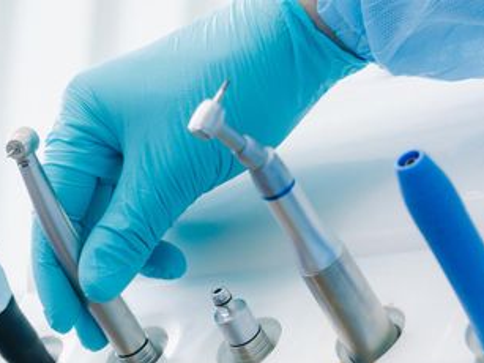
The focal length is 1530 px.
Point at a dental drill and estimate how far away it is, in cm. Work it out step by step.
Pixel: (308, 242)
Edges: (210, 100), (383, 352)
Size in the image = sqrt((383 - 210)^2 + (352 - 100)^2) = 306 px
Real size ≈ 13.5 cm
Depth = focal length * real size / size in the image = 1530 * 13.5 / 306 = 67.5 cm
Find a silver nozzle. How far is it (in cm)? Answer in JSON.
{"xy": [70, 258], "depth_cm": 79.0}
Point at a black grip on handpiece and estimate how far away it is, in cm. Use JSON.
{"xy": [18, 344], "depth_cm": 80.6}
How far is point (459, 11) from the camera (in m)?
0.85
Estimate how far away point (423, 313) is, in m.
0.70
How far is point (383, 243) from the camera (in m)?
0.75
